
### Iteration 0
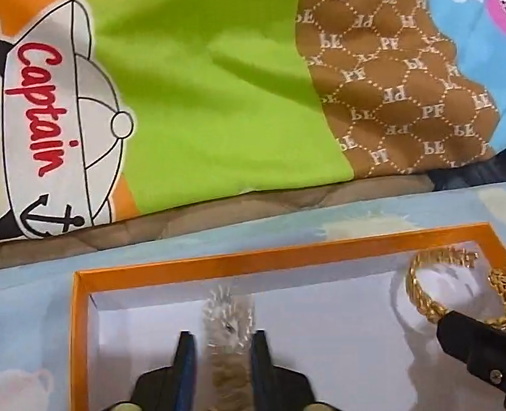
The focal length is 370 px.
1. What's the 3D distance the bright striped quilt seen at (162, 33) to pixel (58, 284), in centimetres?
15.8 cm
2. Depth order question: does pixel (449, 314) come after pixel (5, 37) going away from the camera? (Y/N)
N

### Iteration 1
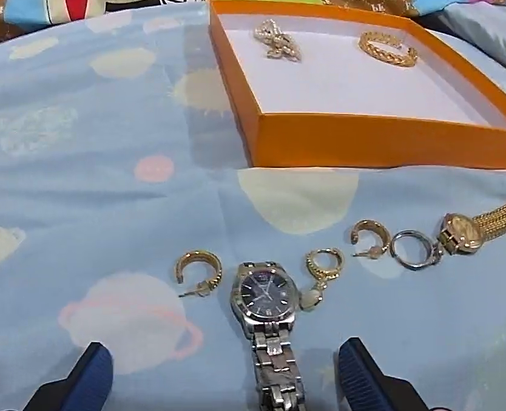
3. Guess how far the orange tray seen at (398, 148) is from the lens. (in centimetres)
18.1 cm

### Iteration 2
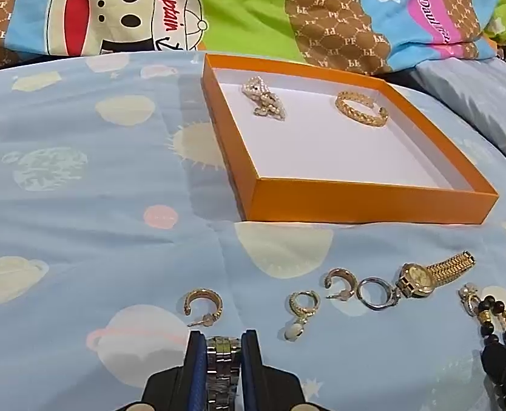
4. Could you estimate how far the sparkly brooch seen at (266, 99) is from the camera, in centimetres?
33.3 cm
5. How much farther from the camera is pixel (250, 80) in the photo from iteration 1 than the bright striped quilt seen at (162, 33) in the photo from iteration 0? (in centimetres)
3.6 cm
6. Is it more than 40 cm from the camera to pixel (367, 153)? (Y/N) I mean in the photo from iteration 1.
N
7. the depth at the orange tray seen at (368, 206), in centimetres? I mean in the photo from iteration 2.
22.3 cm
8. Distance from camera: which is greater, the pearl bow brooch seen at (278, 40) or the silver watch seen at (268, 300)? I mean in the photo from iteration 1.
the pearl bow brooch
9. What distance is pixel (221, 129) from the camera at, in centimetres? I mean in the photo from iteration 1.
20.3 cm
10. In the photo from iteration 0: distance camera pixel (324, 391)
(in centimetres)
13.6 cm
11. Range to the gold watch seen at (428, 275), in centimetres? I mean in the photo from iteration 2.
20.8 cm
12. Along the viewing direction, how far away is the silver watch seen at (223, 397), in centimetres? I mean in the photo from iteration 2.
11.4 cm
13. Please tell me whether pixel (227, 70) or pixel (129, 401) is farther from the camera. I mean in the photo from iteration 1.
pixel (227, 70)
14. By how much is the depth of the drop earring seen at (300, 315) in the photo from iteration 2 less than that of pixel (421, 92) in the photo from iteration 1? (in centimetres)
9.6 cm
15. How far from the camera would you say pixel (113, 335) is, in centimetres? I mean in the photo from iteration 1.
11.6 cm
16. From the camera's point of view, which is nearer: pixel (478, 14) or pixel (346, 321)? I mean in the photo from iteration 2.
pixel (346, 321)
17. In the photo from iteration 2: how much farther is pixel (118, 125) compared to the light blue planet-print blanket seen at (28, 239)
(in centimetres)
9.5 cm
